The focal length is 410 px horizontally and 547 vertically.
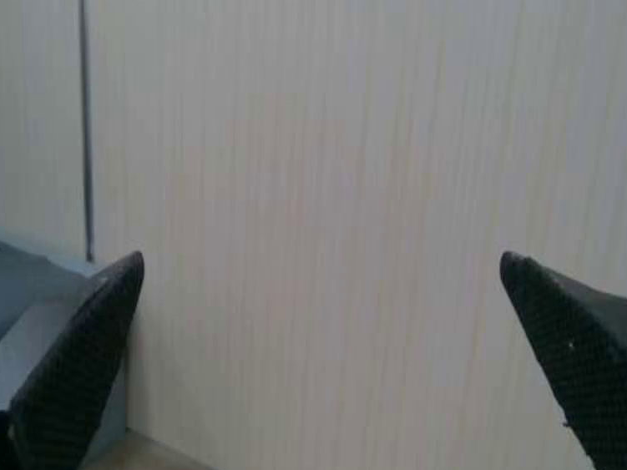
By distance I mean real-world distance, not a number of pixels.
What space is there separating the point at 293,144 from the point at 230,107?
12.6 cm

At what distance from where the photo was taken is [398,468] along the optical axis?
686 mm

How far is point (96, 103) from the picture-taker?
80.0cm

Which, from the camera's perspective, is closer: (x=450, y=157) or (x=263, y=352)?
(x=450, y=157)

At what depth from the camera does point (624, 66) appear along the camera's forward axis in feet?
1.64

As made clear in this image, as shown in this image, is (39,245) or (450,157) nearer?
(450,157)

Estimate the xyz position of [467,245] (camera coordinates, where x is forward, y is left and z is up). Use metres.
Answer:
(0.591, -0.217, -0.011)

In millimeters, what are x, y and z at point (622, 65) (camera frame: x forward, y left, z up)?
(500, -356, 146)

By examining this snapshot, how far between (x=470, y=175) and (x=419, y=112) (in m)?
0.10

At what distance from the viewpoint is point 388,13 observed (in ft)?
1.91

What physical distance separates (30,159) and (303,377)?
722mm

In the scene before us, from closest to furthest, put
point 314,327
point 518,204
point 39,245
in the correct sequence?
1. point 518,204
2. point 314,327
3. point 39,245

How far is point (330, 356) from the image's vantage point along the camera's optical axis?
69.8 centimetres

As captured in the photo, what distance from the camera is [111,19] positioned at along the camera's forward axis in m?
0.76

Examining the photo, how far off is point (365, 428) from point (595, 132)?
46.1 cm

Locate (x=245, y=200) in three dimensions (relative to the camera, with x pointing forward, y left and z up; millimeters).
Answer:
(710, 119, 44)

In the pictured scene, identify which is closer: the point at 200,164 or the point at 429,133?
the point at 429,133

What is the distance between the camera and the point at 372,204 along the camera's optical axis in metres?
0.63

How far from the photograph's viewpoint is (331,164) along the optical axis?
0.65 meters

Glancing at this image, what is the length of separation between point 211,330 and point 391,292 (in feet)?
1.17

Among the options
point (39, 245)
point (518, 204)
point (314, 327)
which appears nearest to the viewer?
point (518, 204)

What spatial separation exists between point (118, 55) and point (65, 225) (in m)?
0.33

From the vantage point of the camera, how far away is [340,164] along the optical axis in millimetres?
640
